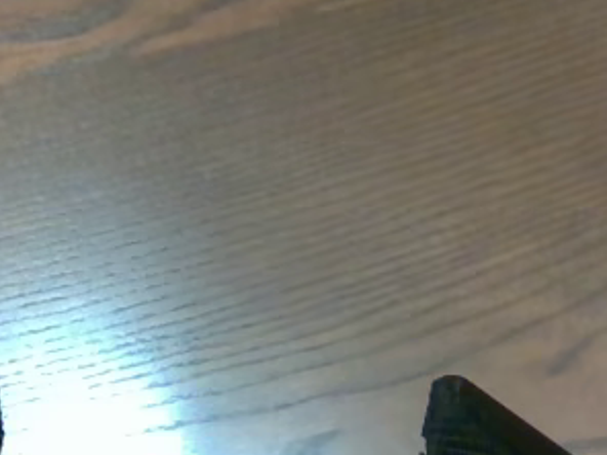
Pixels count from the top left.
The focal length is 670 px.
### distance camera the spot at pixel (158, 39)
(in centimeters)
Close to 26 cm.

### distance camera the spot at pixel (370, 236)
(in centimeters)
Close to 29 cm.

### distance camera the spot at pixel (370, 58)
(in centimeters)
Close to 28 cm.

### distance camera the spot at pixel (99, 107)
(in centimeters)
Close to 26 cm.

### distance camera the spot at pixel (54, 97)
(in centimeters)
Close to 26 cm.

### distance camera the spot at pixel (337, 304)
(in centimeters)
Close to 30 cm.

